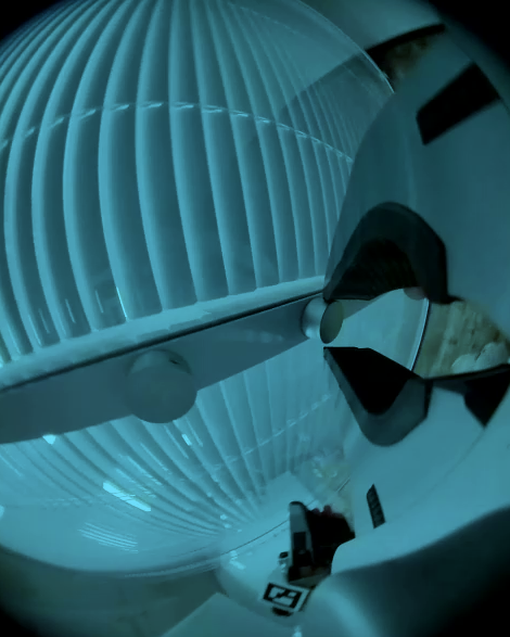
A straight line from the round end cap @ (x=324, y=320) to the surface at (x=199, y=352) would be 8.1 cm long.
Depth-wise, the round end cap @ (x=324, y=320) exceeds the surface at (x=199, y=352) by 2.1 cm.
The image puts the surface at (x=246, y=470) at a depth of 19.1 cm.
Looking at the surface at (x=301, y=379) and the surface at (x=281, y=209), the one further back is the surface at (x=301, y=379).
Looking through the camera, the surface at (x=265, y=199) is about 10.1 cm away.
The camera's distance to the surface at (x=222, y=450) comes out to 15.5 cm.
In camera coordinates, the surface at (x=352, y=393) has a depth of 6.6 cm.
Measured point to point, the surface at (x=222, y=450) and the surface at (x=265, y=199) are 24.6 cm apart.
